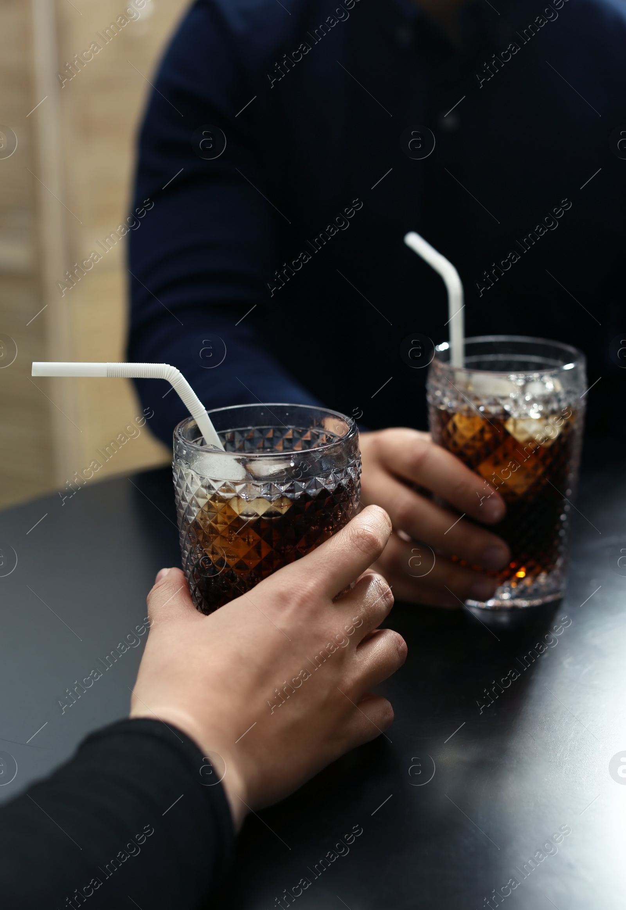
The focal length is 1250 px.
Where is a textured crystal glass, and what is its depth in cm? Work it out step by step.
Pixel: (518, 450)
Endpoints: (499, 335), (542, 602)
Span in pixels = sqrt((542 - 499)^2 + (602 - 335)^2) = 270 px
Actual span: about 14.0 cm
Distance from the camera = focal length * actual span / span in pixels = 1250 * 14.0 / 270 = 64.8 cm
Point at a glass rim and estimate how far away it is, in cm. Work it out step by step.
Pixel: (270, 454)
Endpoints: (174, 434), (358, 429)
Span in pixels = sqrt((358 - 174)^2 + (434 - 429)^2) = 184 px
Actual span: about 8.1 cm
Distance from the camera = focal length * actual span / span in pixels = 1250 * 8.1 / 184 = 55.0 cm
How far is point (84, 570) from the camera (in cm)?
67.6
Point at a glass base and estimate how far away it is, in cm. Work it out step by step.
Pixel: (525, 592)
Endpoints: (466, 605), (564, 583)
Span in pixels = sqrt((564 - 466)^2 + (605 - 583)^2) = 100 px
Actual span: about 5.2 cm
Distance from the camera = focal length * actual span / span in pixels = 1250 * 5.2 / 100 = 65.0 cm
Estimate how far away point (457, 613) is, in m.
0.637
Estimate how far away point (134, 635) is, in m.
0.605
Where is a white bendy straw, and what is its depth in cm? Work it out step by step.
Pixel: (140, 375)
Endpoints: (36, 360), (219, 437)
Span in pixels = sqrt((219 - 36)^2 + (437 - 360)^2) = 199 px
Actual span: about 8.4 cm
Distance from the camera = focal length * actual span / span in pixels = 1250 * 8.4 / 199 = 52.8 cm
